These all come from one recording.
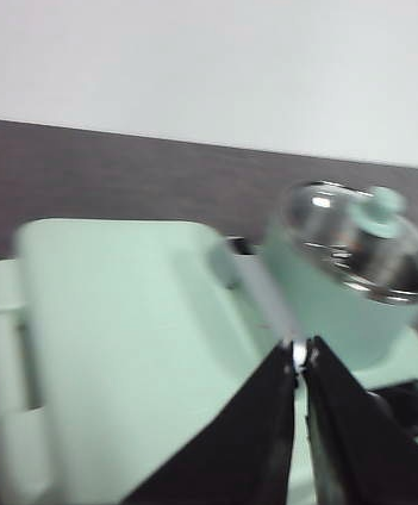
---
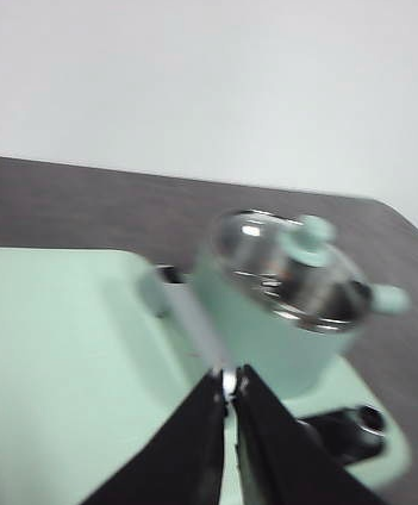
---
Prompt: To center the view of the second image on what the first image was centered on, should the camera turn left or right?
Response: left

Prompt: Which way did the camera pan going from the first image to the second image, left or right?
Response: right

